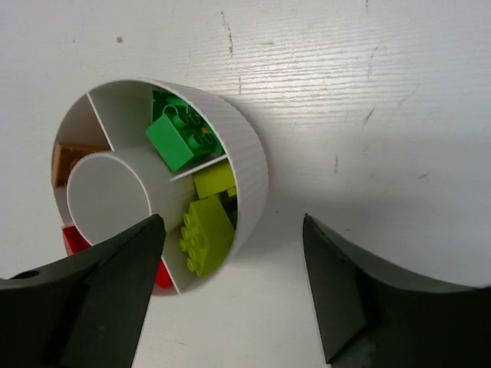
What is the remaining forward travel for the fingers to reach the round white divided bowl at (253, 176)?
5.0 cm

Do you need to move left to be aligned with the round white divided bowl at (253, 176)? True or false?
False

